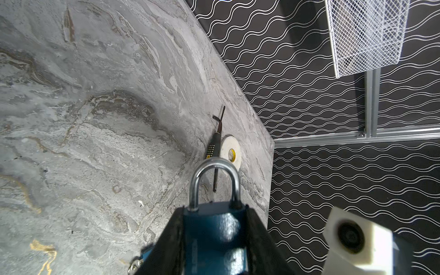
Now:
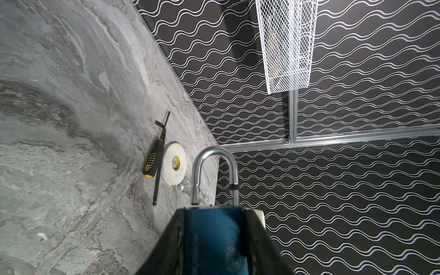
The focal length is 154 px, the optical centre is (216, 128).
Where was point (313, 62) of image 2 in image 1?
[408, 29]
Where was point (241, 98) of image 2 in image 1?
[299, 87]
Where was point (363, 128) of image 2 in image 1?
out of view
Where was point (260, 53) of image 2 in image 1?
[324, 31]
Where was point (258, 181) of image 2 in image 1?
[321, 179]
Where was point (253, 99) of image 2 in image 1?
[314, 86]
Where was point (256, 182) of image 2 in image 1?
[319, 181]
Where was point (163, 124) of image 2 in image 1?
[220, 118]
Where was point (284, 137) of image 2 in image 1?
[357, 129]
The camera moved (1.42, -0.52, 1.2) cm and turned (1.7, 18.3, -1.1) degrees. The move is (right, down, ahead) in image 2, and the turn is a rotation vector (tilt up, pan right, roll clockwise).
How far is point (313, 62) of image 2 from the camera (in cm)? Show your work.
Match in image 1: (408, 29)
Lens distortion: small, but non-square pixels can throw off triangulation
Depth by eye ≈ 50.3 cm
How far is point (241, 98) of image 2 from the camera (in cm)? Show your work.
Match in image 1: (299, 87)
Lens distortion: small
Corrected for the turn = (299, 87) rotated by (-1.7, -18.3, 1.1) degrees = (243, 97)
Disparity in x = 243 - 241 = 2 px, too small to triangulate
Depth by eye ≈ 66.2 cm
